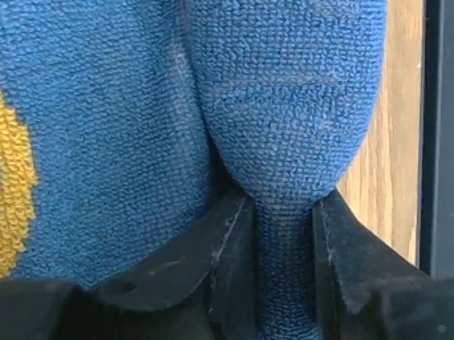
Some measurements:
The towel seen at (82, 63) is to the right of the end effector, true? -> No.
